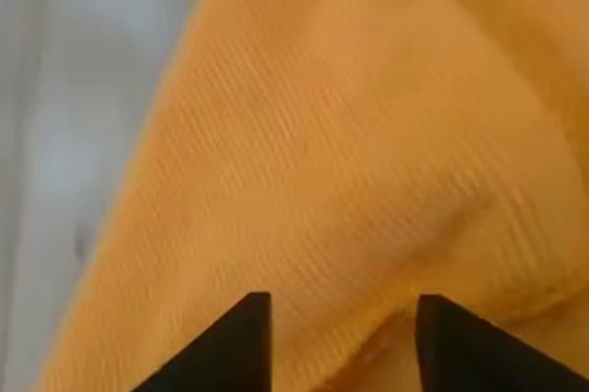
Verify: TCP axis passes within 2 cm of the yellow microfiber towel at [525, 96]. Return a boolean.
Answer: False
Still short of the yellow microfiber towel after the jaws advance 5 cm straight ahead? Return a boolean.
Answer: False
